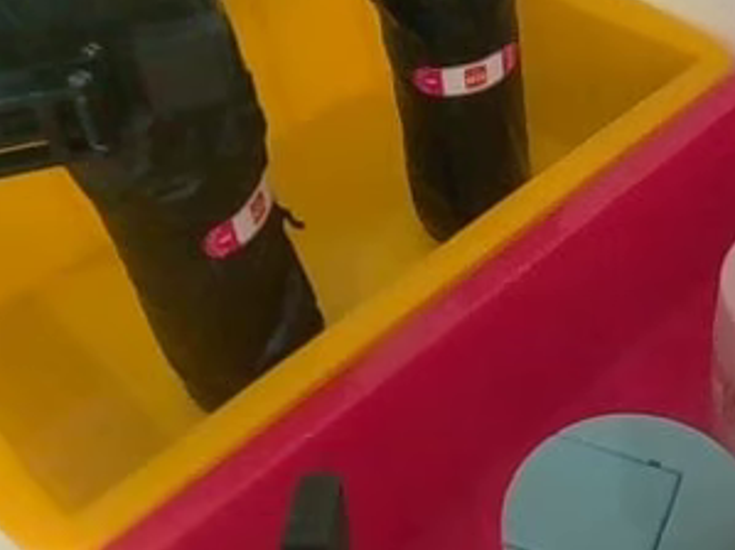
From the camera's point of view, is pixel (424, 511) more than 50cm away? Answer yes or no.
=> no
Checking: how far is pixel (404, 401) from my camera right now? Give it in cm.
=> about 23.4cm
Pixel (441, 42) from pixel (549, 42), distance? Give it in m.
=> about 0.078m
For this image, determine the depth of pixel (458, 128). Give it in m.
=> about 0.305m
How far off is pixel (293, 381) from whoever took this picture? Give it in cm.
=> about 22.9cm
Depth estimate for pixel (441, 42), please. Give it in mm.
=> about 284mm
